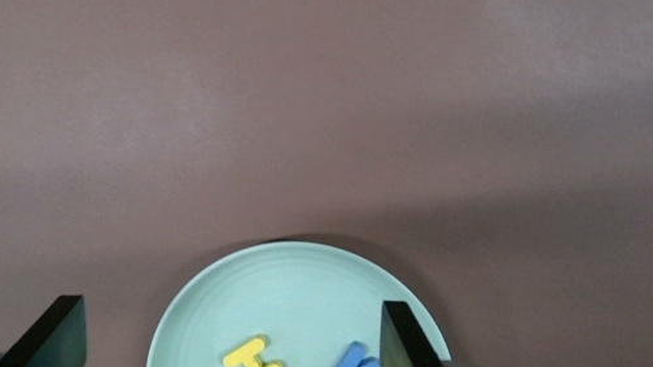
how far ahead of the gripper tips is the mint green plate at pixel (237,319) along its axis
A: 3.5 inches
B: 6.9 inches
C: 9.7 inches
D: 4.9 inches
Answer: B
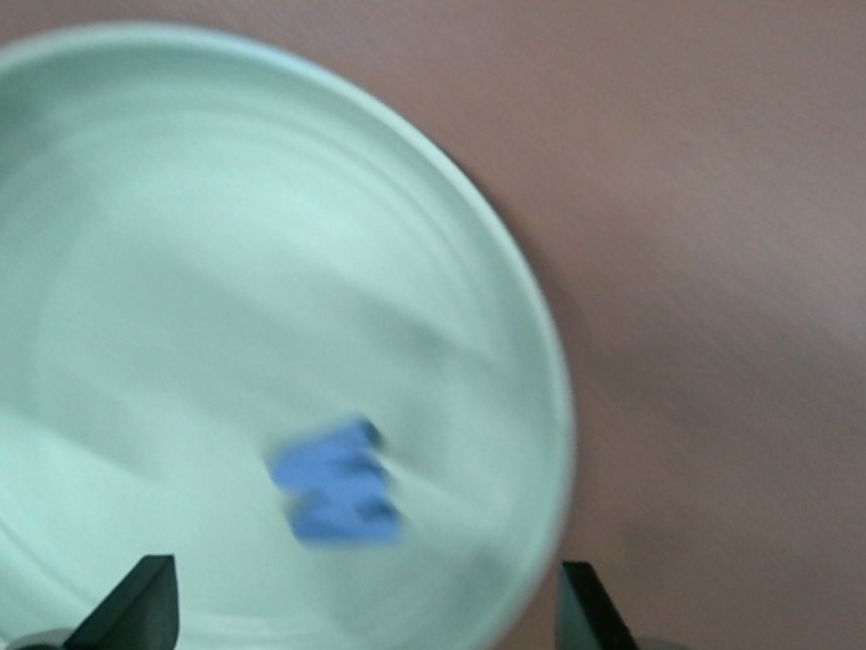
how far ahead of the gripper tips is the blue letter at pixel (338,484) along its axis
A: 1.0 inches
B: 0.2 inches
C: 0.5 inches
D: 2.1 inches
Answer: A
